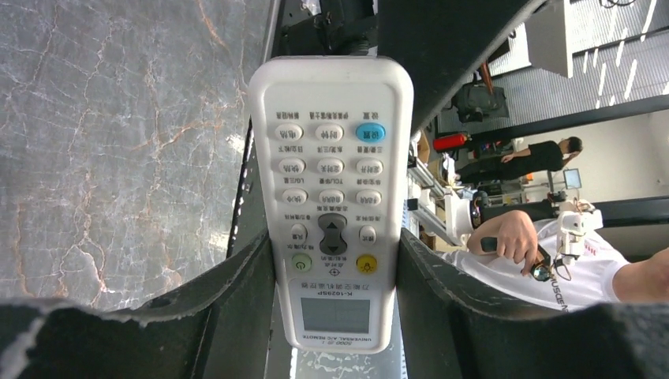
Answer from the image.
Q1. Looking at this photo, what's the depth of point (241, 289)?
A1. 0.090 metres

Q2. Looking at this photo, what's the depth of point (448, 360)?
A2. 0.076 metres

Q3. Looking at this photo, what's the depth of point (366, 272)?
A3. 0.128 metres

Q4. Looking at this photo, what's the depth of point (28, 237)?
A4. 0.221 metres

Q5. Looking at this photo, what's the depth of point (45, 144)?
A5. 0.235 metres

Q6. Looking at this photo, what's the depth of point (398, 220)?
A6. 0.119 metres

